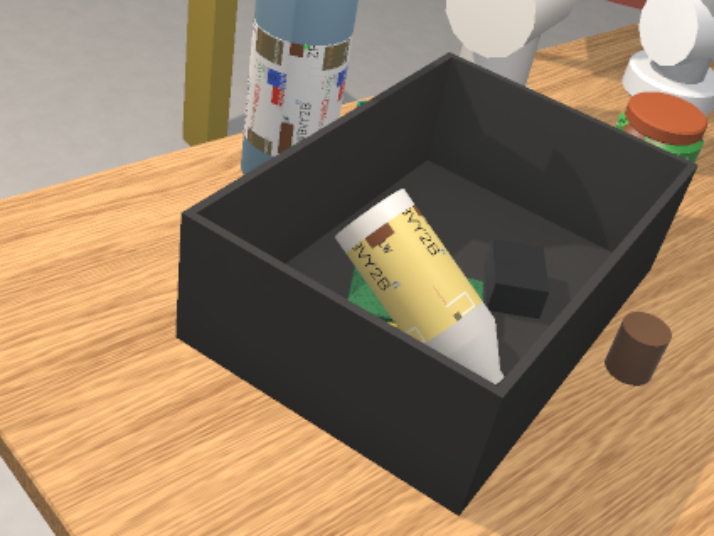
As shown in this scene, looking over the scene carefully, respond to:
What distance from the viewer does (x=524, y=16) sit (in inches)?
37.39

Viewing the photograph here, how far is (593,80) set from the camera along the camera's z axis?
122.9 cm

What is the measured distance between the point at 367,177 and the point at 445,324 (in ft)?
0.79

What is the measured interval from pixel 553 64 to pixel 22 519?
1.11 m

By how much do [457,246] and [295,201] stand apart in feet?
0.58

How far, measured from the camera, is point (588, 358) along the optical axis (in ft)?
2.67

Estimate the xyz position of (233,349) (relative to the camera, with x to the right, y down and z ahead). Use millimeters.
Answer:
(-92, 61, 722)

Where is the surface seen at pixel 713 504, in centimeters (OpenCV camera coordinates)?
(26.5, 17.6, 70.7)

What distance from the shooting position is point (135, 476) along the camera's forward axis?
0.65 metres

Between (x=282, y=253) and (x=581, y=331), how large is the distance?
260 mm

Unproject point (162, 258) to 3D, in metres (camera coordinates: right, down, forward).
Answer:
(-0.165, -0.008, 0.828)

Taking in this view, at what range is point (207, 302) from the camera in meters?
0.71

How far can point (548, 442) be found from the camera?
730mm

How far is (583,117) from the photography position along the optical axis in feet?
2.92

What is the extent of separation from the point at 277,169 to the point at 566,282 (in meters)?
0.30

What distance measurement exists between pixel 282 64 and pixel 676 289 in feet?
1.38

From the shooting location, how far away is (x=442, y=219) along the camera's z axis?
0.93 m

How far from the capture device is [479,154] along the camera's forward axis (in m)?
0.97
